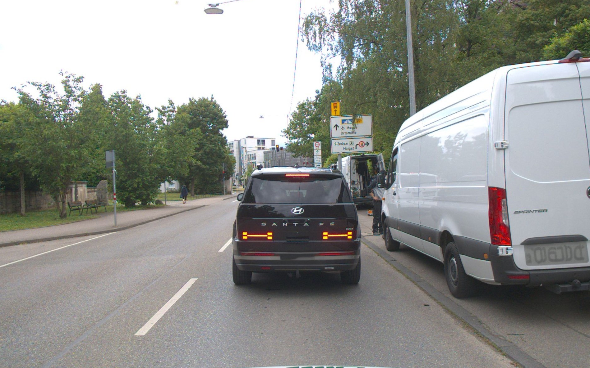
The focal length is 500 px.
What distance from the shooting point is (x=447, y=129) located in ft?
22.4

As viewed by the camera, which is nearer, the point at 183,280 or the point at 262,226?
the point at 262,226

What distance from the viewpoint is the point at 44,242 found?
16008 mm

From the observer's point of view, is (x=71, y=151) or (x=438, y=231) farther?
(x=71, y=151)

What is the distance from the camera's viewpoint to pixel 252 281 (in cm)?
739

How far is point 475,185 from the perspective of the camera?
5693 millimetres

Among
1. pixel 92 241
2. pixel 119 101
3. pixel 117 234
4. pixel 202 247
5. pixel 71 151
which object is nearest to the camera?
pixel 202 247

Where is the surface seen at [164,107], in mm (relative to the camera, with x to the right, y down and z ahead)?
(-9363, -5227, 36089)

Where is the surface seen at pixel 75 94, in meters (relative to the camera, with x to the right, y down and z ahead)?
(-9.86, -3.83, 22.64)

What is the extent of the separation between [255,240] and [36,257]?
27.0ft

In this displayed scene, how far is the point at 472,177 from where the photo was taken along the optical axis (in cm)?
580

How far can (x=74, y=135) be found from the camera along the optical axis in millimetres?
22873

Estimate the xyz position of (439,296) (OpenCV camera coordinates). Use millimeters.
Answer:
(1915, 1420, 6646)

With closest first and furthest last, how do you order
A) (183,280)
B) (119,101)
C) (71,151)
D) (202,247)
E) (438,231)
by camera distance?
(438,231), (183,280), (202,247), (71,151), (119,101)

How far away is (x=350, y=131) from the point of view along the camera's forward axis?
2403cm

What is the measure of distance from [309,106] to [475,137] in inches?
2321

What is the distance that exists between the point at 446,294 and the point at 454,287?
149 millimetres

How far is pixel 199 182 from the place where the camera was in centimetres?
7283

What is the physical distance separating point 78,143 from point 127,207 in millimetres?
10451

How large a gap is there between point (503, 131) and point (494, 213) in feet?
2.68

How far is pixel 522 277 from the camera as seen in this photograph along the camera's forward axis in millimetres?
4970

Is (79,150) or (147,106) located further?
(147,106)

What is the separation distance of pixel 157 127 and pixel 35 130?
10889 mm
